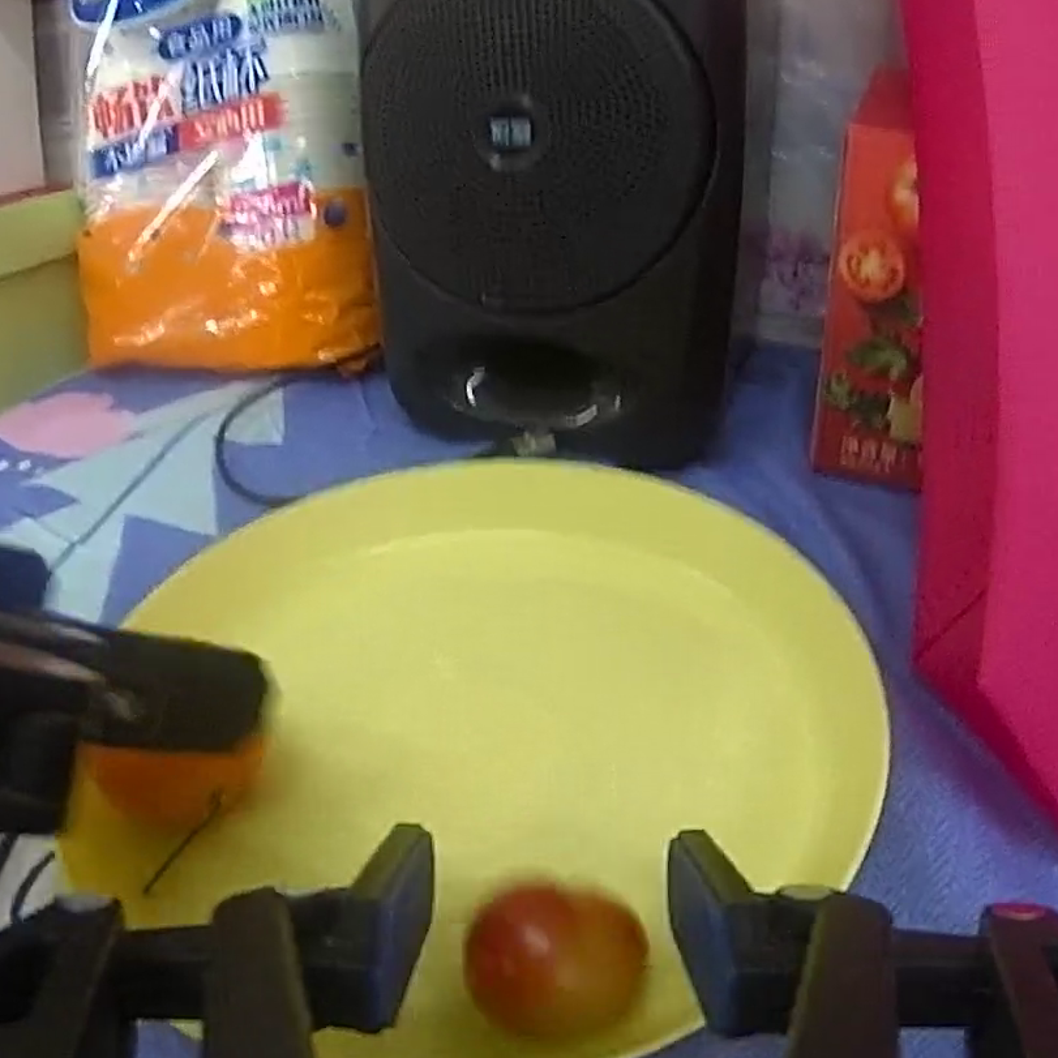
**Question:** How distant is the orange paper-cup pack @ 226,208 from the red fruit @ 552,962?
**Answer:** 32.1 centimetres

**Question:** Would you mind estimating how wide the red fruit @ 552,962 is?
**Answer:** 3.0 centimetres

